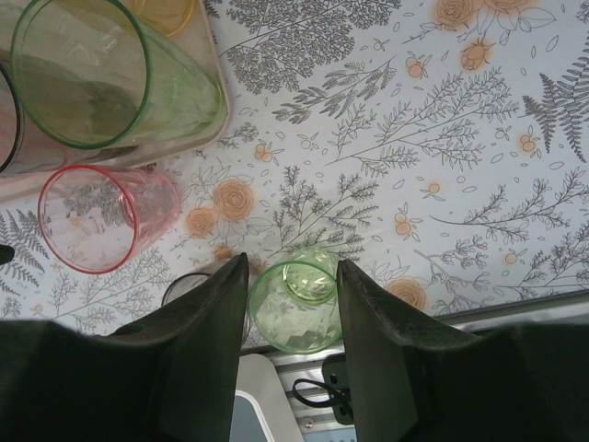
How much space is there between your fingertips and the tray at (x=195, y=39) (meters)? Return JSON.
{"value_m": 0.255}
